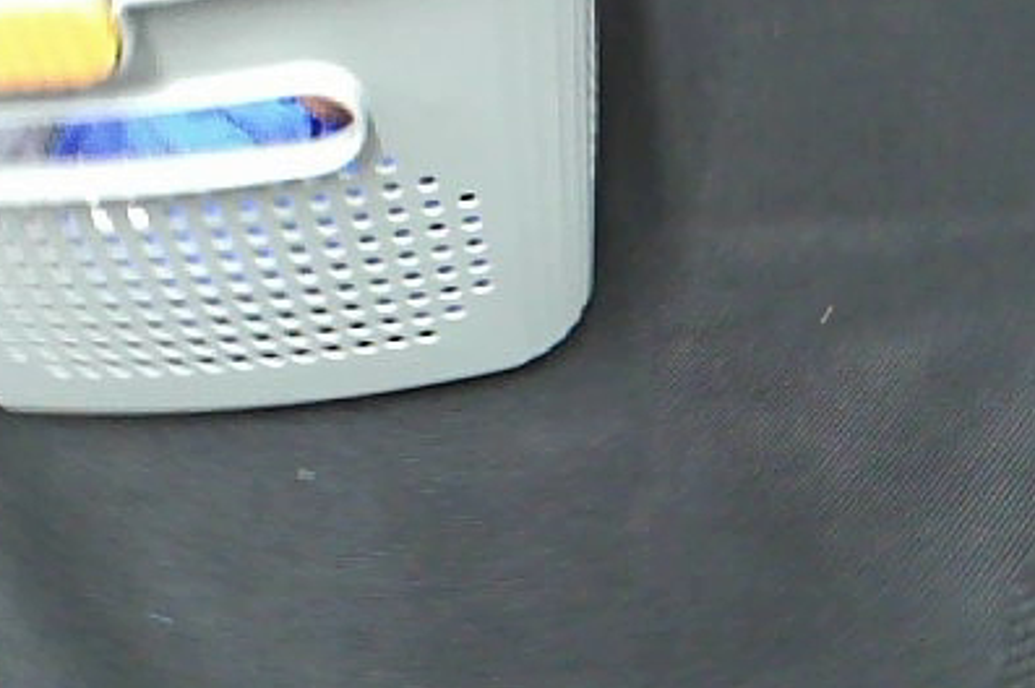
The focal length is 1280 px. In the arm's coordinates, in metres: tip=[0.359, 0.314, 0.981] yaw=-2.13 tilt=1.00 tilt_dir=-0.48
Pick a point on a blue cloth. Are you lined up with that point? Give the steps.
Blue cloth: at (175, 136)
Where the gripper would land if lowered vertically: below the image
Gap right in the image: about -0.099 m
Gap up in the image: about 0.195 m
Image right, in the arm's axes = (cos(yaw), sin(yaw)) = (cos(-2.13), sin(-2.13)) = (-0.531, -0.848)
Image up, in the arm's axes = (-sin(yaw), cos(yaw)) = (0.848, -0.531)
Move = gap right * image right + gap up * image up = -0.099 * (-0.531, -0.848) + 0.195 * (0.848, -0.531) = (0.218, -0.020) m
Goal = tip + move = (0.359, 0.314) + (0.218, -0.020) = (0.577, 0.294) m
Length of the move = sqrt(0.218^2 + (-0.020)^2) = 0.219 m
Lined up (within 0.02 m)? 0.219 >= 0.02, so no
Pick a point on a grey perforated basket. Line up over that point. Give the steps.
Grey perforated basket: at (319, 264)
Where the gripper would land if lowered vertically: below the image
Gap right in the image: about -0.070 m
Gap up in the image: about 0.187 m
Image right, in the arm's axes = (cos(yaw), sin(yaw)) = (cos(-2.13), sin(-2.13)) = (-0.531, -0.848)
Image up, in the arm's axes = (-sin(yaw), cos(yaw)) = (0.848, -0.531)
Move = gap right * image right + gap up * image up = -0.070 * (-0.531, -0.848) + 0.187 * (0.848, -0.531) = (0.196, -0.040) m
Goal = tip + move = (0.359, 0.314) + (0.196, -0.040) = (0.555, 0.274) m
Length of the move = sqrt(0.196^2 + (-0.040)^2) = 0.200 m
Lined up already (within 0.02 m)? 0.200 >= 0.02, so no
